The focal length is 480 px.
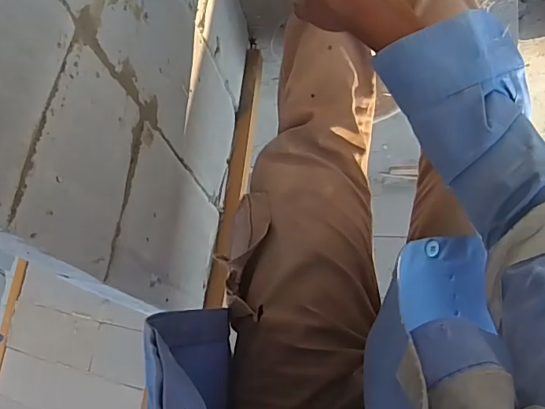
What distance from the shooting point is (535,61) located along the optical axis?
0.966m

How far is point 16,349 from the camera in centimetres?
153.8

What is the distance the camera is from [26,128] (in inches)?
13.06

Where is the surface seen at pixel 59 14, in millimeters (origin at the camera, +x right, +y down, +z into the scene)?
(-178, -158, 355)

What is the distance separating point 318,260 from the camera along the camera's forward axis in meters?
0.529

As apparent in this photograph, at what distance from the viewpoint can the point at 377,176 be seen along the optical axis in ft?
5.138

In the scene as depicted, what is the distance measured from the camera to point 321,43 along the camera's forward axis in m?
0.612

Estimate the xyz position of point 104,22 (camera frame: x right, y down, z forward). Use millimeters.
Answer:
(-163, -176, 427)

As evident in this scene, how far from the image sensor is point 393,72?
1.280 ft

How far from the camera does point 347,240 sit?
539 mm

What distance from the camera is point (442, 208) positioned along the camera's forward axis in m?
0.505
